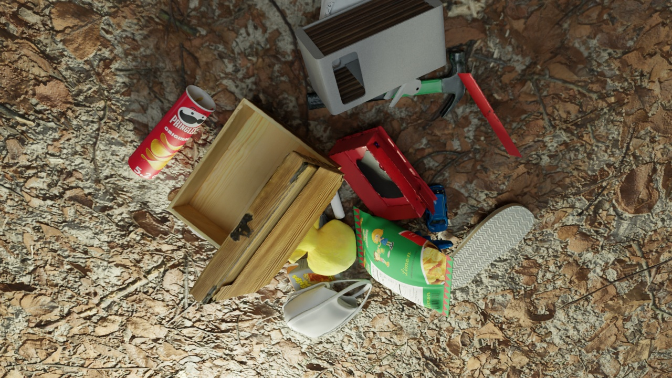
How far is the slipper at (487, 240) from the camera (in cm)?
114.2
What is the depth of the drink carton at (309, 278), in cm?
119.3
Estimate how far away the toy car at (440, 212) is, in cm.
110.1
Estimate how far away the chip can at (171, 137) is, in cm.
100.6
